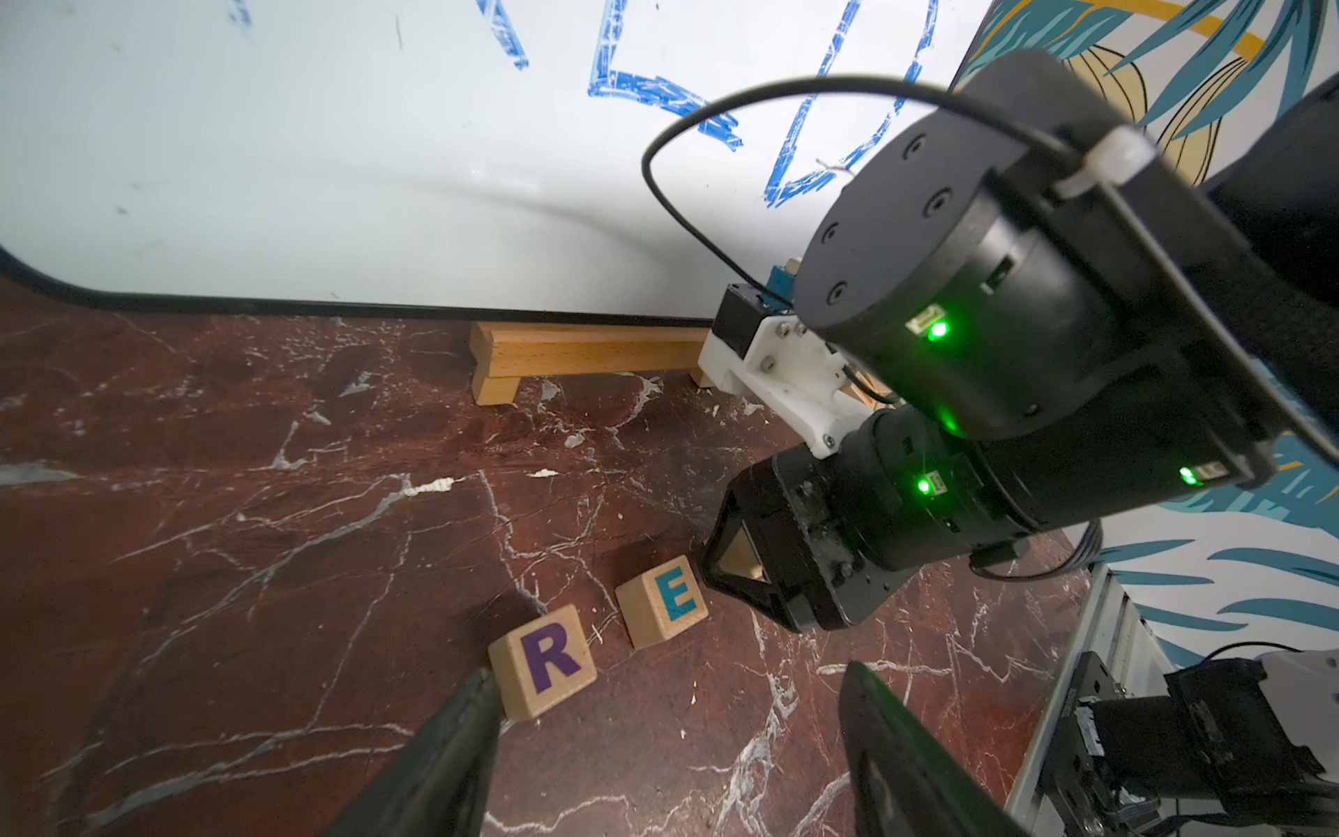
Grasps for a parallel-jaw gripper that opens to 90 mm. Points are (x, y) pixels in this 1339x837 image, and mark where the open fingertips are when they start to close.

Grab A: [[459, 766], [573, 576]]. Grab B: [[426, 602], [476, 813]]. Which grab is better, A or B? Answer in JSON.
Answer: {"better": "A", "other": "misses"}

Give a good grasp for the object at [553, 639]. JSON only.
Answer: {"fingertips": [[534, 580], [536, 765]]}

